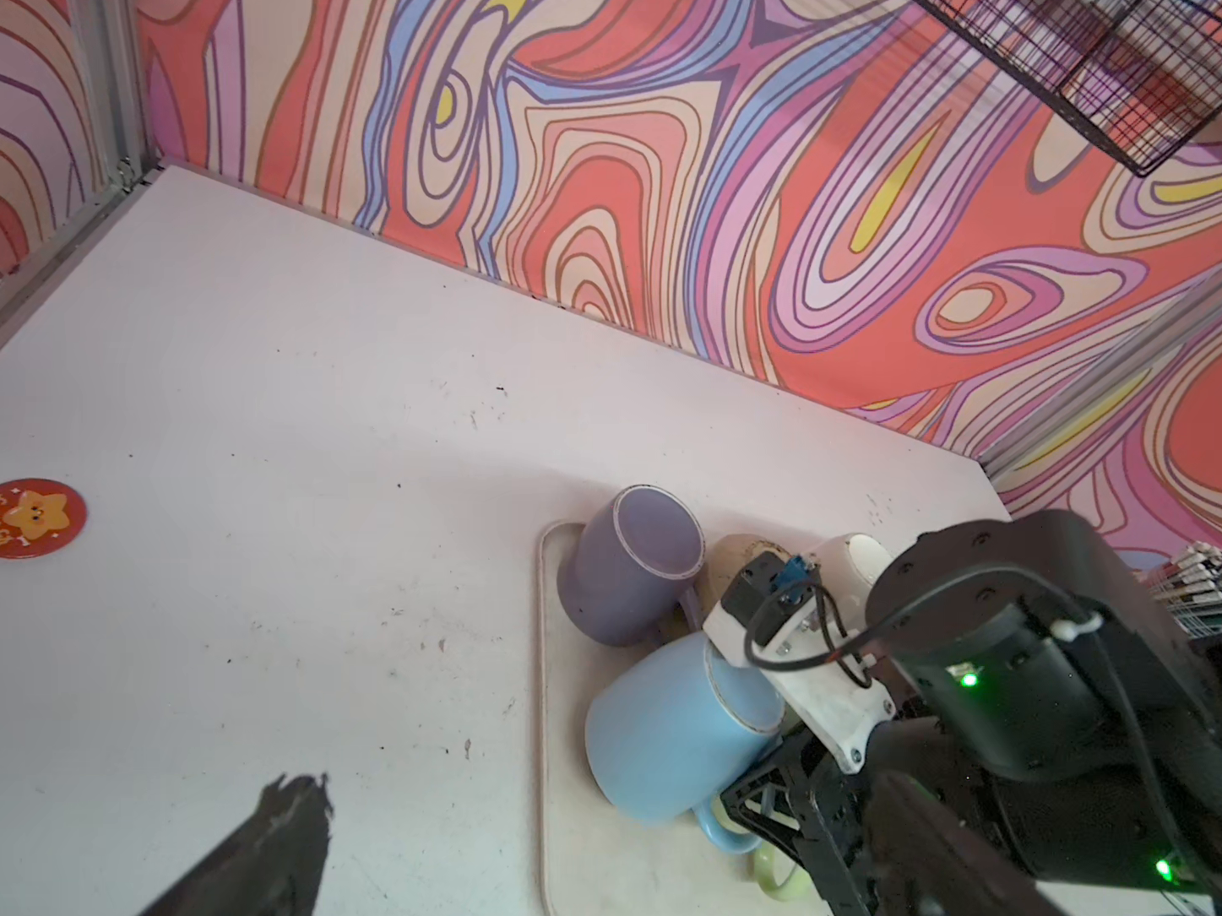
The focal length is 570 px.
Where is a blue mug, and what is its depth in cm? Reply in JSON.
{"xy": [686, 717], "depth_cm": 29.7}
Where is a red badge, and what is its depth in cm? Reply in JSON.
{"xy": [27, 516], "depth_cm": 31.6}
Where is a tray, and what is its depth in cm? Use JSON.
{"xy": [640, 889], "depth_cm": 33.7}
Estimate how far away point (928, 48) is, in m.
0.541
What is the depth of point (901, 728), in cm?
25.0
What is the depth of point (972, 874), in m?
0.071
